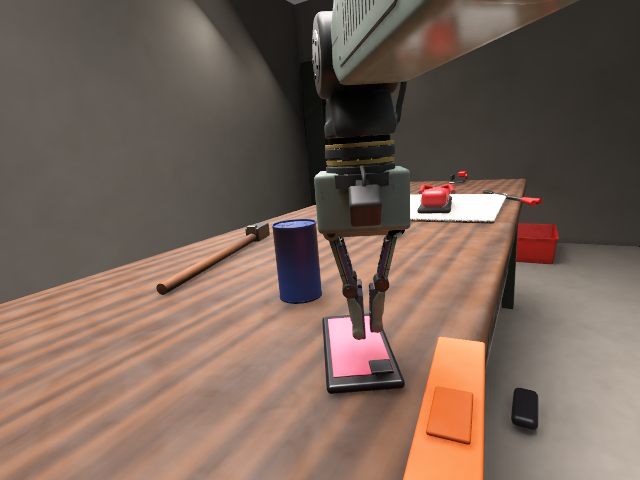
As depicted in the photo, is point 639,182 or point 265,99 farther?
point 265,99

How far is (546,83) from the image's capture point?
3.013 meters

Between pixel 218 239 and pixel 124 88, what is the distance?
191.1cm

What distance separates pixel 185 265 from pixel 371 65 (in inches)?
28.37

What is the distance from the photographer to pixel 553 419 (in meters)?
1.245

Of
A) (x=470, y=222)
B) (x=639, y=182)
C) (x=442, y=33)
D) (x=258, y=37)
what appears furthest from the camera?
(x=258, y=37)

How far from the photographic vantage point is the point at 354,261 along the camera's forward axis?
0.752 m

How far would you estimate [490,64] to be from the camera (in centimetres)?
317.6

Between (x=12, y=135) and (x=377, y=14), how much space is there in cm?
239.9

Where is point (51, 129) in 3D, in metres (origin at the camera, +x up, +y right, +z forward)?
(0.614, -1.493, 2.033)

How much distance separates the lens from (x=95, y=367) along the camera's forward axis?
42.7 centimetres

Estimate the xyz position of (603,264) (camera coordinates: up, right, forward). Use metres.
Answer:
(-0.177, 2.043, 2.636)

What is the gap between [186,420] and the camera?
32.7 centimetres

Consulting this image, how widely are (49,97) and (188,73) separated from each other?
1.044 metres

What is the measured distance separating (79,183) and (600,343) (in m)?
2.869

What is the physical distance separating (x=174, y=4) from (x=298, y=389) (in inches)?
123.66

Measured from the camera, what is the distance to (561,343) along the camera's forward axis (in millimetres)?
1690

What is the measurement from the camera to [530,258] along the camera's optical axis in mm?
2771

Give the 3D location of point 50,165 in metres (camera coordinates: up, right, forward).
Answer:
(0.415, -1.502, 2.038)

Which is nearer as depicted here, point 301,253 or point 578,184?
point 301,253

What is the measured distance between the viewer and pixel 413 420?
30.6 centimetres

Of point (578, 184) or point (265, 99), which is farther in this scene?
point (265, 99)

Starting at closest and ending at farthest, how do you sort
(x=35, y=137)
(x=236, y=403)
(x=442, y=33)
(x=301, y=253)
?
(x=442, y=33)
(x=236, y=403)
(x=301, y=253)
(x=35, y=137)
